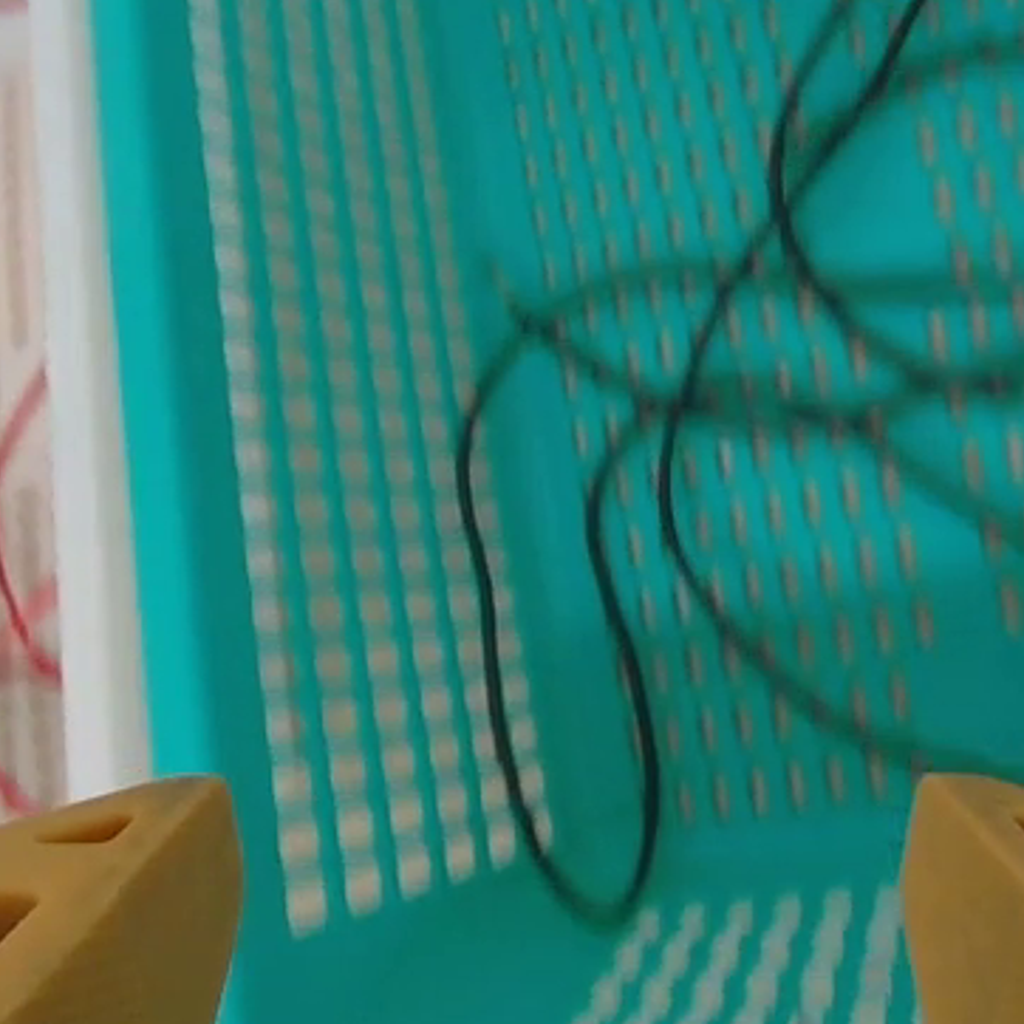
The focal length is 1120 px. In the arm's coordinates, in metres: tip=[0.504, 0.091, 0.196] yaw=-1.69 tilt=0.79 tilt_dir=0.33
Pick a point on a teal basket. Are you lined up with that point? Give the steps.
Teal basket: at (321, 405)
Going straight down, the gripper lands at: (892, 740)
Offset right in the image ≈ -0.104 m
Offset up in the image ≈ 0.071 m
Image right, in the arm's axes = (cos(yaw), sin(yaw)) = (cos(-1.69), sin(-1.69)) = (-0.119, -0.993)
Image up, in the arm's axes = (-sin(yaw), cos(yaw)) = (0.993, -0.119)
Move = offset right × image right + offset up × image up = -0.104 × (-0.119, -0.993) + 0.071 × (0.993, -0.119) = (0.083, 0.095) m
Target = tip + move = (0.504, 0.091) + (0.083, 0.095) = (0.587, 0.186) m
Length of the move = √(0.083² + 0.095²) = 0.126 m
Lined up (within 0.02 m)? 0.126 ≥ 0.02, so no
